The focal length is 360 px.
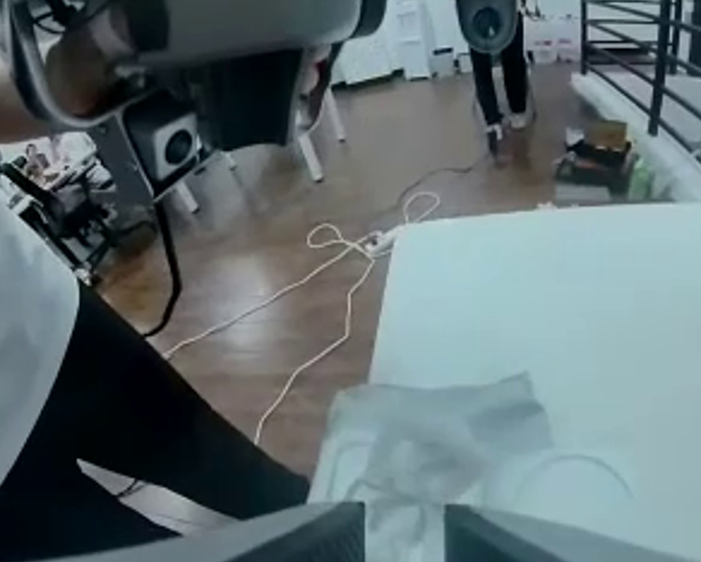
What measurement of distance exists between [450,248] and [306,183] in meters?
2.262

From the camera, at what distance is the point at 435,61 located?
371.1cm

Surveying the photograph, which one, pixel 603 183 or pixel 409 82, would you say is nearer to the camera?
pixel 603 183

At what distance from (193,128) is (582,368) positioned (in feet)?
0.887

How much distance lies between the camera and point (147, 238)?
2.664 metres

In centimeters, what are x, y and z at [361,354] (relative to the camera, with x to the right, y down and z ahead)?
(3.6, 26.4, 129.3)

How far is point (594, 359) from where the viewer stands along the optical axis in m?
0.211

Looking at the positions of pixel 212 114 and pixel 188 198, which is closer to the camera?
pixel 212 114

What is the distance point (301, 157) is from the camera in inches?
113.13

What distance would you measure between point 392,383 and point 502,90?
8.562 ft

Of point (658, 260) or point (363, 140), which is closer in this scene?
point (658, 260)

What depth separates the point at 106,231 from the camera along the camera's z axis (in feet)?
8.876

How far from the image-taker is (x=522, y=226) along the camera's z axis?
32.6cm

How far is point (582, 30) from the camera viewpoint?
240.6cm

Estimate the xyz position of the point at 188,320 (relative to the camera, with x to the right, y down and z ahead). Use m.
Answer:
(-0.818, 0.186, 1.781)

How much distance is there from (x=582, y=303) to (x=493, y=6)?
6.753 feet

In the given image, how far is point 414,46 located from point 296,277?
336.9cm

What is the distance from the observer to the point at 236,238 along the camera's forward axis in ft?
7.214

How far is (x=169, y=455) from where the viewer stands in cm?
48.1

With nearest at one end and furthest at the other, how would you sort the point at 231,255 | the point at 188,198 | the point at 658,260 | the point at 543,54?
the point at 658,260
the point at 231,255
the point at 188,198
the point at 543,54

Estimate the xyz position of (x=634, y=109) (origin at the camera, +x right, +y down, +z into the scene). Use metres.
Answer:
(1.856, -1.232, 1.916)

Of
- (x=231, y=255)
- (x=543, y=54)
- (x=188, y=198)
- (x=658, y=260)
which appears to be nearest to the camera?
(x=658, y=260)

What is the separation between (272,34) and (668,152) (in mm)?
2288
